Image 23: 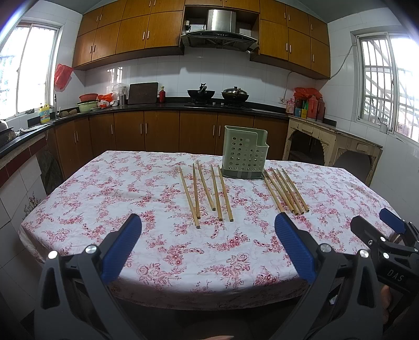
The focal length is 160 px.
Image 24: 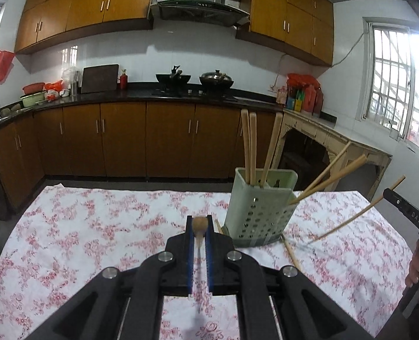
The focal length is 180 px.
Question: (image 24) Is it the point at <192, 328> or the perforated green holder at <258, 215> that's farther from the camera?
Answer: The perforated green holder at <258, 215>

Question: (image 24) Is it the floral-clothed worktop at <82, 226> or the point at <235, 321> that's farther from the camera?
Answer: The floral-clothed worktop at <82, 226>

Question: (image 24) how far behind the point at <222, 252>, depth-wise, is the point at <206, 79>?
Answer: 54.5 in

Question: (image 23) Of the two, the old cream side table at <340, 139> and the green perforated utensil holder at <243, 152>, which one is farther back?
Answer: The old cream side table

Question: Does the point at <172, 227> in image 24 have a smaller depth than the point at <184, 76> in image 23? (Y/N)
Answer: Y

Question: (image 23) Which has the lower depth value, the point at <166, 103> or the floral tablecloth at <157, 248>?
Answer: The floral tablecloth at <157, 248>

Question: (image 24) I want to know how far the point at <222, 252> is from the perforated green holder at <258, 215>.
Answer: 9.1 in

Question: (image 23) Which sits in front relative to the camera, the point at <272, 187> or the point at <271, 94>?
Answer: The point at <272, 187>

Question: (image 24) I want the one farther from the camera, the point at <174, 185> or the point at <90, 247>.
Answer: The point at <174, 185>

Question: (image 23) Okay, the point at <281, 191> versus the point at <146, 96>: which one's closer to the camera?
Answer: The point at <281, 191>

